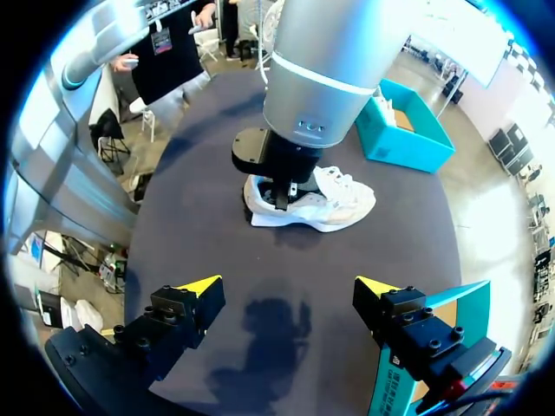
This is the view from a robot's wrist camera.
Operator: What is the depth value of point (251, 103)?
Robot: 57.5cm
Operator: What's the distance to point (245, 314) from the camera position?
Robot: 32.0cm
Operator: which is deeper point (155, 200) or point (158, 283)
Robot: Point (155, 200)
Operator: point (333, 311) further than 64cm from cam
True or false?
Robot: False
Operator: Please tell me the depth of point (324, 87) as seen from the camera.
Robot: 10.9cm
Operator: Find out if point (366, 271) is farther than 90cm from the camera
True or false?
Robot: False
Operator: Estimate, in the real 3D scene, the distance from point (155, 200) to point (366, 271).
Robot: 56.4cm
